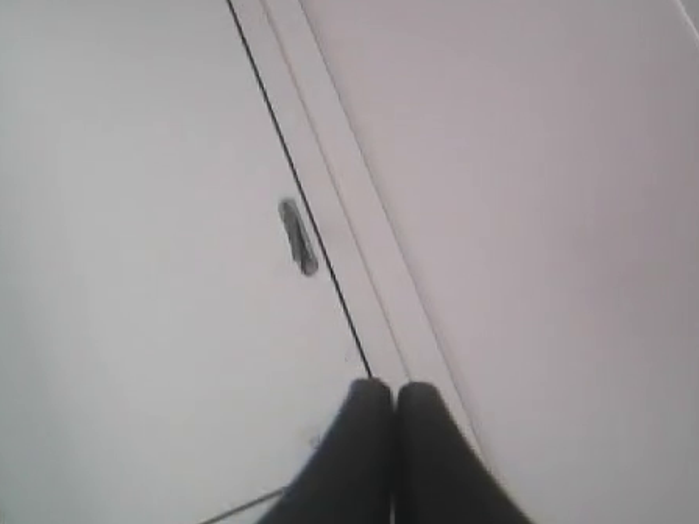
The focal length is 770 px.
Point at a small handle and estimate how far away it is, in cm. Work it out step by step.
Location: (298, 239)
Edges: (282, 201), (312, 275)
Size in pixels = √((312 − 282)² + (275 − 201)²) = 80 px
Actual size ≈ 14.7 cm
Distance = focal length × actual size / size in pixels = 770 × 14.7 / 80 = 141.5 cm
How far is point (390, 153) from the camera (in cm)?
138.1
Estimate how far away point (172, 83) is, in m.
1.505
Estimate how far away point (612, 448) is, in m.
1.206
